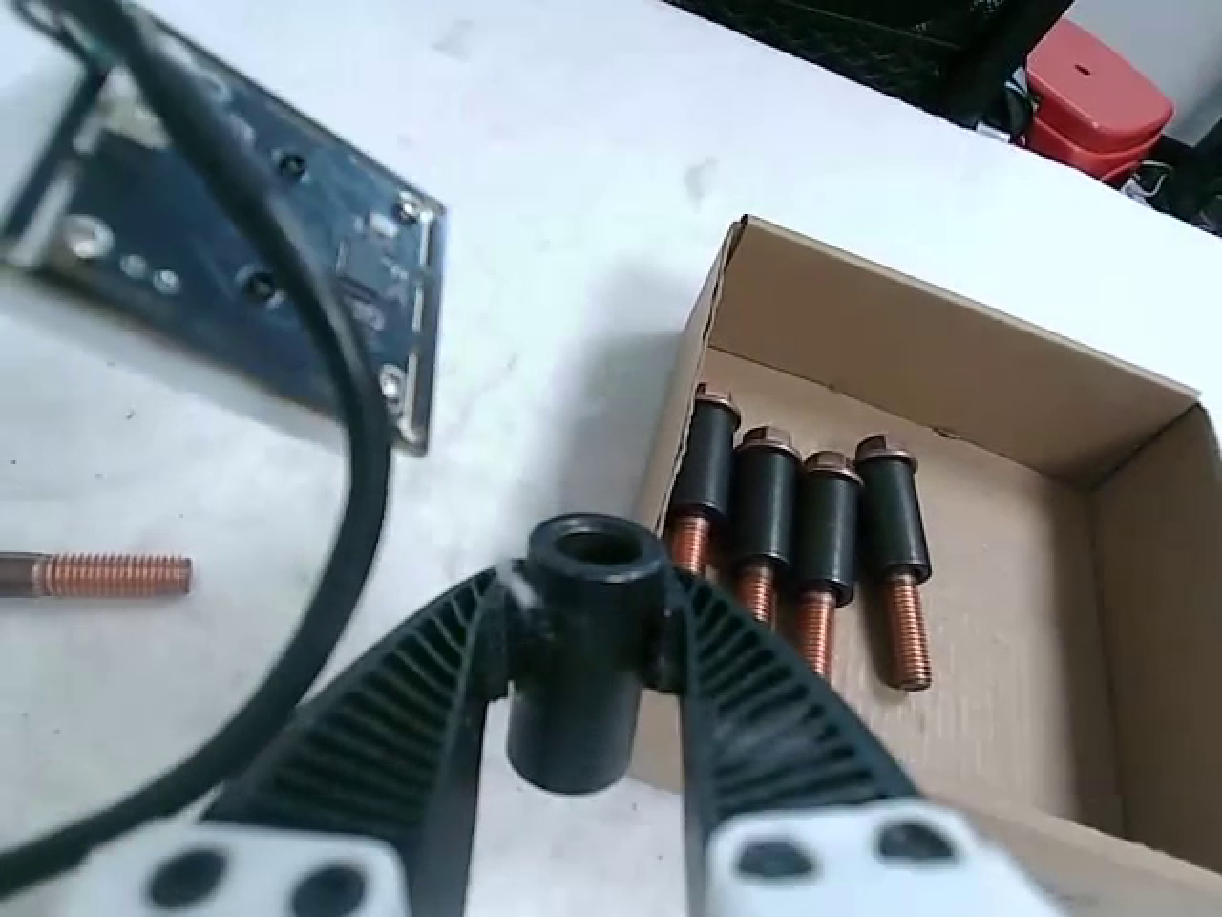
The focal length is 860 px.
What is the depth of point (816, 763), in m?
0.09
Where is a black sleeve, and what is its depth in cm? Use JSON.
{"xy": [583, 677], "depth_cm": 12.4}
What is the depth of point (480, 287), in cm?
27.2
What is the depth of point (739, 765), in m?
0.09
